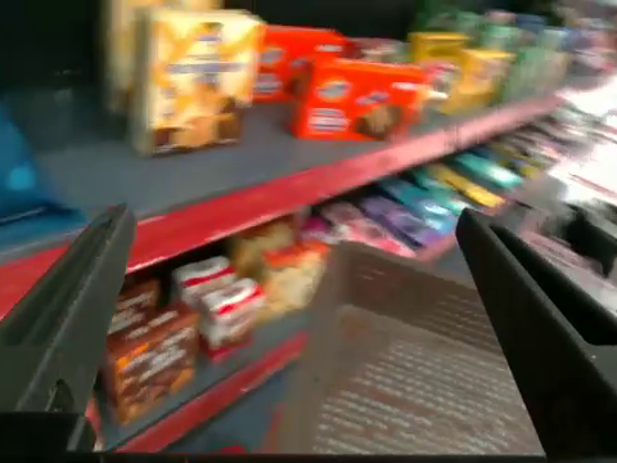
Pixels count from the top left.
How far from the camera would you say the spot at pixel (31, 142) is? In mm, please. 432 mm
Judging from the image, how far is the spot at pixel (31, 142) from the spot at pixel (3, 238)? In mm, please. 172 mm
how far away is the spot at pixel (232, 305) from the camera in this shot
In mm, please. 793 mm
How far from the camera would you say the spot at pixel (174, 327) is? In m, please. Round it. 0.68 m
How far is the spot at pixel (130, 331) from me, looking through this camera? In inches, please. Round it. 25 in
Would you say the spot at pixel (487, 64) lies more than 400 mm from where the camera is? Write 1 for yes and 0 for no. 1
